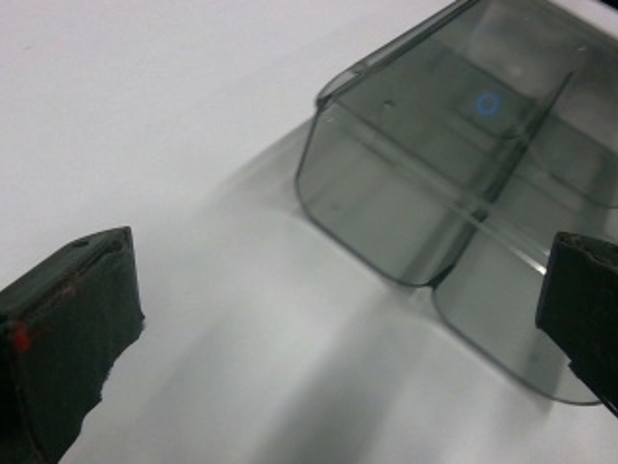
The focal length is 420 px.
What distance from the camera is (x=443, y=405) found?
5.21 inches

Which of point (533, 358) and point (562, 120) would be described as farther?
point (562, 120)

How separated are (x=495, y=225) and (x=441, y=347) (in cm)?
6.4

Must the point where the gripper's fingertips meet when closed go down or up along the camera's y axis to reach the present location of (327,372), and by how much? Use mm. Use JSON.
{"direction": "down", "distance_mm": 35}

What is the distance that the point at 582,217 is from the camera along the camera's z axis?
0.667 ft

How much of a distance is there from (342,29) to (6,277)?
8.53 inches

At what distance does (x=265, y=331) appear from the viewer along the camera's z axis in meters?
0.131

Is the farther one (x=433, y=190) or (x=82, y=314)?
(x=433, y=190)

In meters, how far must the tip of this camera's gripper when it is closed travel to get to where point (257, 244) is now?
0.043

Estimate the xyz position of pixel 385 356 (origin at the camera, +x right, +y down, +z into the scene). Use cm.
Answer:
(2.5, 4.0, 13.6)

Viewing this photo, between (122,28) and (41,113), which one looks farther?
(122,28)

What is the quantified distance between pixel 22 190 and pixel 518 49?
261 mm

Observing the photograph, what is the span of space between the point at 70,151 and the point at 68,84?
0.038m

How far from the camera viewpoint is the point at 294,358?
5.05 inches

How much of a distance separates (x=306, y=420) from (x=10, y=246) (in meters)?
0.103

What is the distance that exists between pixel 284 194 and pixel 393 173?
5.1 centimetres

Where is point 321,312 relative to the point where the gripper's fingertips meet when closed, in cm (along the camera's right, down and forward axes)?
(-0.3, 1.9, 2.6)

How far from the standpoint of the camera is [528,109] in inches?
9.74

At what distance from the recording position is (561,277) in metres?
0.085

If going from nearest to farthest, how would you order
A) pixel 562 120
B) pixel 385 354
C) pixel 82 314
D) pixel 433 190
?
1. pixel 82 314
2. pixel 385 354
3. pixel 433 190
4. pixel 562 120

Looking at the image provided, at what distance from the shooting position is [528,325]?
0.157 metres

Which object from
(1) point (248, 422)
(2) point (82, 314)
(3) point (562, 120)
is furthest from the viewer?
(3) point (562, 120)

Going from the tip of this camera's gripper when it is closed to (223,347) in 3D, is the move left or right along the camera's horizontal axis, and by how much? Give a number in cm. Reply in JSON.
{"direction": "left", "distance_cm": 3.3}

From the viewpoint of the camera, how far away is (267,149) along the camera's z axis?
17.7 centimetres

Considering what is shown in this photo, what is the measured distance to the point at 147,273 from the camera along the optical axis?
0.430 feet

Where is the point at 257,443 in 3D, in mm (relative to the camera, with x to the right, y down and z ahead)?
(-14, 57, 112)

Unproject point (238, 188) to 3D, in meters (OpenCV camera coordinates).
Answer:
(-0.027, -0.017, 0.160)
